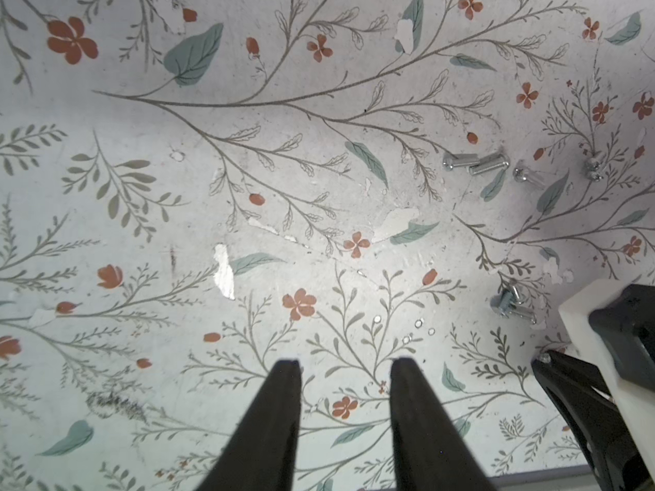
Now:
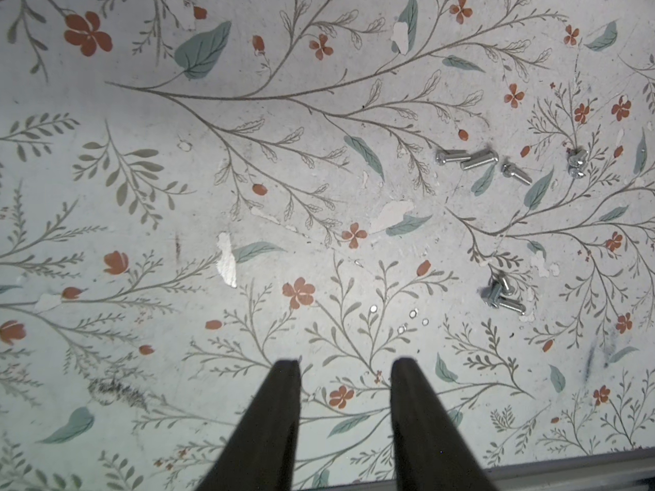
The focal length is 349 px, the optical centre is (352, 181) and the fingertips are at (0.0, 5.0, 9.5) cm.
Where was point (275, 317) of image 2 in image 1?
[275, 328]
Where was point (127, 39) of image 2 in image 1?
[113, 45]
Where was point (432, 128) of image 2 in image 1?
[439, 132]
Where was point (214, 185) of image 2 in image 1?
[209, 196]
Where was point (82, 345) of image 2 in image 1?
[78, 359]
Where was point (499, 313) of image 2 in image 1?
[509, 321]
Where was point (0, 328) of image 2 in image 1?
out of view
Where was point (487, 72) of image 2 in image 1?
[498, 70]
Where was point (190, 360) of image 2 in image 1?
[189, 373]
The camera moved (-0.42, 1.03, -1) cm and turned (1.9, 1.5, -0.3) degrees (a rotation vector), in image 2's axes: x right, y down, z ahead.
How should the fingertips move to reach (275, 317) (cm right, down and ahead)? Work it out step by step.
Same point in image 1: (275, 328)
Lens distortion: small
Corrected for the turn = (275, 328) rotated by (-1.9, -1.5, 0.3) degrees = (263, 342)
Parallax in y = 342 - 317 = 25 px
Pixels from centre = 342 - 181 = 161 px
Depth = (focal length × move down - pixels from centre × move ahead) / parallax = (349 × 1.03 - 161 × (-1)) / 25 = (359.47 - (-161)) / 25 = 520.47 / 25 = 20.8 cm
Right of the camera ≈ -4.6 cm
Down from the camera ≈ 7.6 cm
From the fingertips = (right, down, depth) - fingertips = (-4.6, 7.6, 20.8) - (0.0, 5.0, 9.5) = (-4.6, 2.6, 11.3) cm
Is that point where the fingertips would close? no
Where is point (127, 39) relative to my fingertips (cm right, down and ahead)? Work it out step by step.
Same point in image 1: (113, 45)
Lens distortion: small
Corrected for the turn = (113, 45) rotated by (-1.9, -1.5, 0.3) degrees = (103, 55)
Parallax in x = 103 - 127 = -24 px
Pixels from centre = 103 - 352 = -249 px
Depth = (focal length × move right - pixels from centre × move ahead) / parallax = (349 × (-0.42) - (-249) × (-1)) / (-24) = (-146.58 - 249) / (-24) = -395.58 / (-24) = 16.5 cm
Right of the camera ≈ -10.6 cm
Down from the camera ≈ -6.3 cm
From the fingertips = (right, down, depth) - fingertips = (-10.6, -6.3, 16.5) - (0.0, 5.0, 9.5) = (-10.6, -11.3, 7.0) cm
Is that point where the fingertips would close? no
